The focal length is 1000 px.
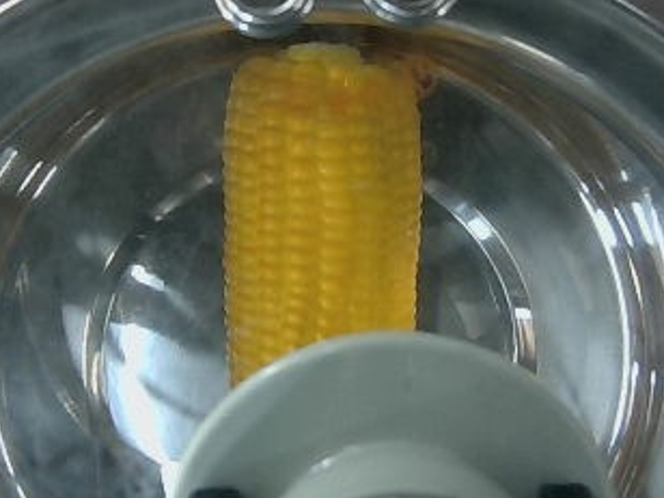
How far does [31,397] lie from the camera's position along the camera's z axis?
0.870ft

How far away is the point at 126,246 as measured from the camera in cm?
27.7

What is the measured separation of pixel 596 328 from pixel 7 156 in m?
0.167

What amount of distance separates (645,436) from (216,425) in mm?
165

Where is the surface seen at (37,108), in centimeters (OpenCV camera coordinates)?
(-6.6, -3.1, 21.9)

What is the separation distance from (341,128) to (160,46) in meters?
0.047

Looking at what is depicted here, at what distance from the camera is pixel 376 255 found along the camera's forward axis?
9.58 inches

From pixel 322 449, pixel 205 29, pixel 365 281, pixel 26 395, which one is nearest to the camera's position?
pixel 322 449

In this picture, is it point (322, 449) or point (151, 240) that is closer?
point (322, 449)

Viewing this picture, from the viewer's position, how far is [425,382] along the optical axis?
0.506 ft

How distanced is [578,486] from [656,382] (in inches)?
5.30

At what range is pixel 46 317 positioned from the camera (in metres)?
0.266

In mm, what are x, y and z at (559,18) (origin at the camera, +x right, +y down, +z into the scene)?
(46, -47, 200)

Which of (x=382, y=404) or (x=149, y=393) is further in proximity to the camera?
(x=149, y=393)

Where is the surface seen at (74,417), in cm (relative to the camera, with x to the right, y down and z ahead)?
(-7.0, 4.6, 27.6)

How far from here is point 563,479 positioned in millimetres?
152

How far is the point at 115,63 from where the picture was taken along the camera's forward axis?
21.9 cm

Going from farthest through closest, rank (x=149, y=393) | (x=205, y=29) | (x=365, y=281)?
(x=149, y=393), (x=365, y=281), (x=205, y=29)

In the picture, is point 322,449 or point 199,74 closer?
point 322,449

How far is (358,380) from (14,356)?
137mm

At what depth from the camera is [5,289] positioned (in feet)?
0.826

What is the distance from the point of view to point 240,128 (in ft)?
0.802

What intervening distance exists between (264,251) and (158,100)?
46mm
